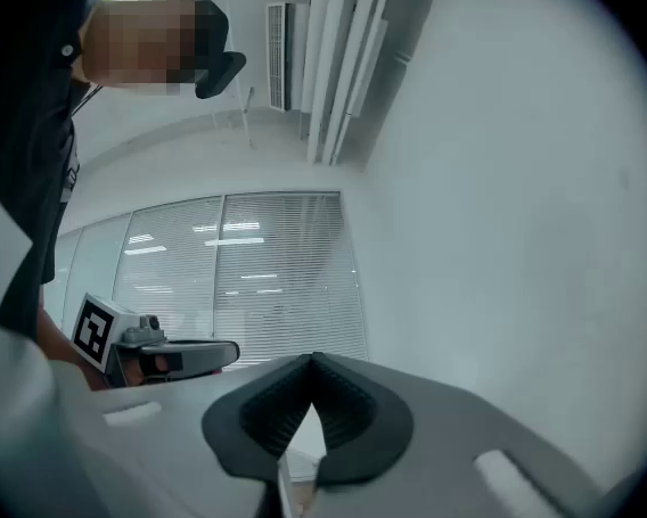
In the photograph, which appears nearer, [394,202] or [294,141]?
[394,202]

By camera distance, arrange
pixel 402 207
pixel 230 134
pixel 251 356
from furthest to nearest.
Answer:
1. pixel 230 134
2. pixel 402 207
3. pixel 251 356

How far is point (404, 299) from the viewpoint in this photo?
128.0cm

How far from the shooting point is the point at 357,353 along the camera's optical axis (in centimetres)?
123.2

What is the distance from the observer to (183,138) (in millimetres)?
1809

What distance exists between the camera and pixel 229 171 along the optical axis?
1652 millimetres

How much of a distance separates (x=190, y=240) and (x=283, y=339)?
1214 mm

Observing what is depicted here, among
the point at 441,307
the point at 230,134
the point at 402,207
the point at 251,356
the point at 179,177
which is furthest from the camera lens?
the point at 230,134

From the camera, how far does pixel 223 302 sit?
119.8cm

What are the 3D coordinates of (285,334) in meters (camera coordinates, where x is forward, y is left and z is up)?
(1.201, 0.281, -0.564)

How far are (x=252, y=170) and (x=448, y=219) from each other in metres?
1.859

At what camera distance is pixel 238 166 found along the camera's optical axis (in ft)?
5.559

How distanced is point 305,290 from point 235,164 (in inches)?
64.68

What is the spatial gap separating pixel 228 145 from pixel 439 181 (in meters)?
2.343

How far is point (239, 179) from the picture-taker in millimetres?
1627

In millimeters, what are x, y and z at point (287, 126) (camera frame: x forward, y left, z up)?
(2096, 476, 1895)

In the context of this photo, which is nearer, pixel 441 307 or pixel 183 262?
pixel 441 307

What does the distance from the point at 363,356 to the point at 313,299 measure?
0.606m

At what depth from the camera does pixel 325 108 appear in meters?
1.410

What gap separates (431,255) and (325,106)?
1642mm

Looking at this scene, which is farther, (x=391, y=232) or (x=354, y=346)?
(x=391, y=232)

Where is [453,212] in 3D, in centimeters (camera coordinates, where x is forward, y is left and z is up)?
(82.6, -72.1, 26.1)

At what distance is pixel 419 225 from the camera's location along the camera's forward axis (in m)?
1.115
